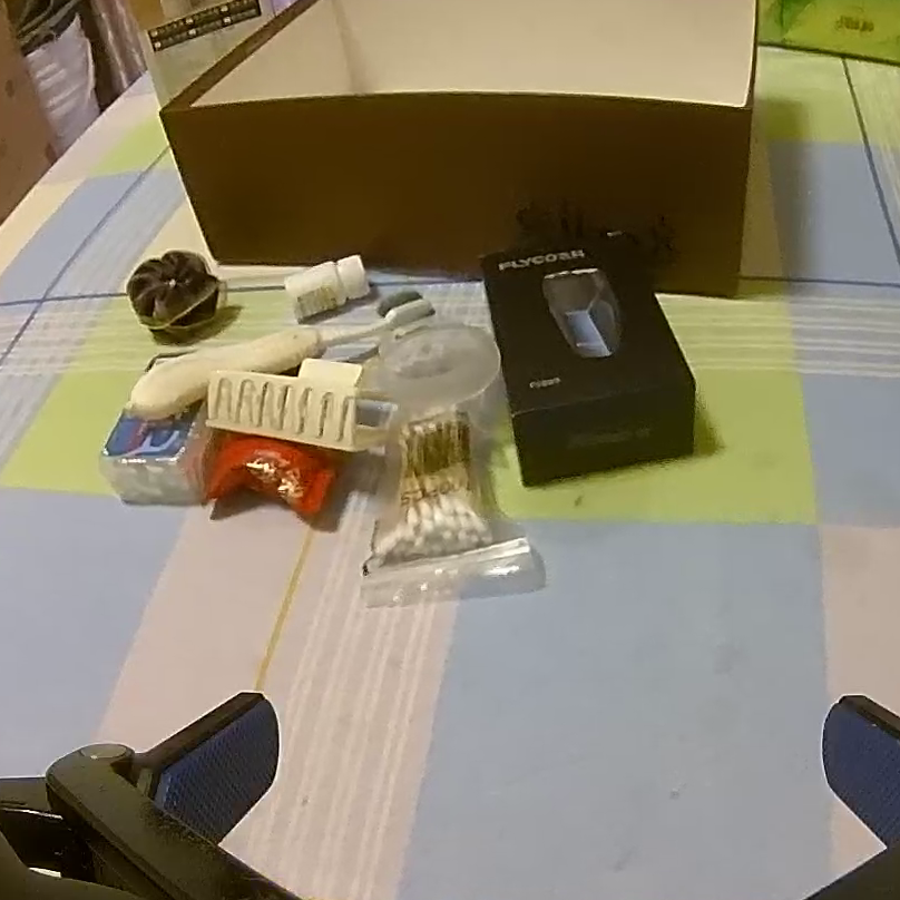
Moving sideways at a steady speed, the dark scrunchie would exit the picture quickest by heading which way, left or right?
Left.
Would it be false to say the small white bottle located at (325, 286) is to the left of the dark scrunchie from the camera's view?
Yes.
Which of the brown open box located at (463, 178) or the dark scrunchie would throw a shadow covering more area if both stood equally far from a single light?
The brown open box.
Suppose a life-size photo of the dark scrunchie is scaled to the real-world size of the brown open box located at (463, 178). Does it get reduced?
No.
